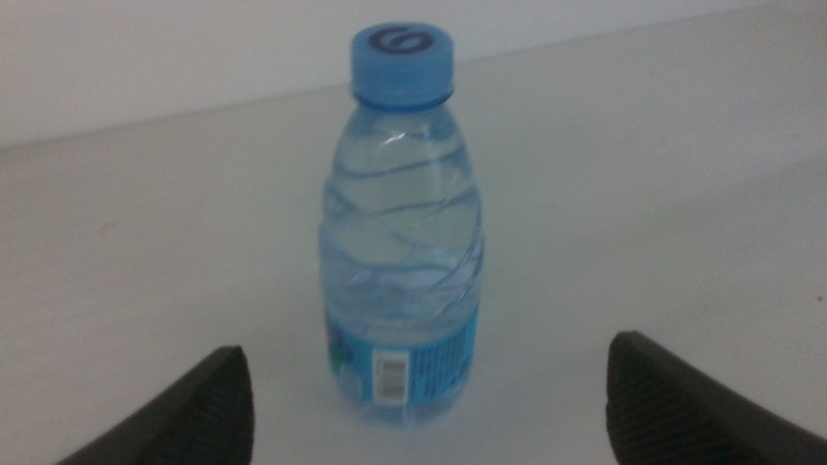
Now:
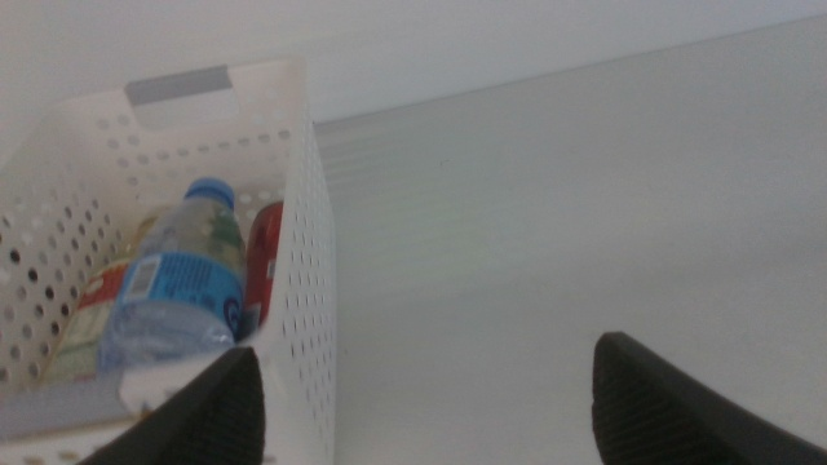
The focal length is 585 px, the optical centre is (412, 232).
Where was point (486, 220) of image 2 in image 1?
[153, 314]
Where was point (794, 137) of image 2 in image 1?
[544, 188]
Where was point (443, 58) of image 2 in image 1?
[122, 70]
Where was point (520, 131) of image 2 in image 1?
[228, 173]
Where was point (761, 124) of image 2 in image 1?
[511, 172]
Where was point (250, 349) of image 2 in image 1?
on the gripper
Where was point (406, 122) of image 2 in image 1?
[67, 156]
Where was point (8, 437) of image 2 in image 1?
out of view
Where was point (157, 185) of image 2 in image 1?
out of view
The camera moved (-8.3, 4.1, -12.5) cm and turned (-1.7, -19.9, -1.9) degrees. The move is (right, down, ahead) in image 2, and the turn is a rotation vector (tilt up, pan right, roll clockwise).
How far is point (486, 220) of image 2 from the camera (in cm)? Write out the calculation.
Same point in image 1: (153, 314)
Lens distortion: small
With the camera's turn undone = (153, 314) rotated by (1.7, 19.9, 1.9) degrees = (370, 285)
Parallax in x = 370 - 486 = -116 px
Pixels from centre = 370 - 412 = -42 px
Depth = (focal length * move right - pixels from centre * move ahead) / parallax = (585 * (-8.3) - (-42) * (-12.5)) / (-116) = (-4855.5 - 525) / (-116) = -5380.5 / (-116) = 46.4 cm
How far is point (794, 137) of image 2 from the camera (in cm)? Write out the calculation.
Same point in image 1: (544, 188)
Lens distortion: small
With the camera's turn undone = (544, 188) rotated by (1.7, 19.9, 1.9) degrees = (789, 171)
Parallax in y = 171 - 137 = 34 px
Pixels from centre = 171 - 232 = -61 px
Depth = (focal length * move down - pixels from centre * move ahead) / parallax = (585 * 4.1 - (-61) * (-12.5)) / 34 = (2398.5 - 762.5) / 34 = 1636 / 34 = 48.1 cm
